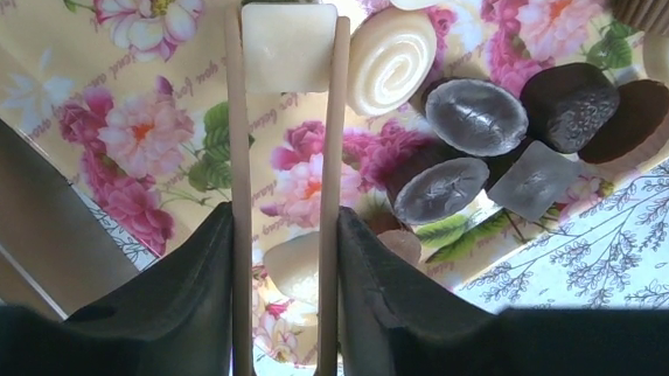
1. Would the flower-patterned tray at [76, 35] have to move leftward in the picture to reach its centre?
no
2. If this photo were mirrored side-to-side, on which side of centre would the flower-patterned tray at [76, 35] be: left or right?
right
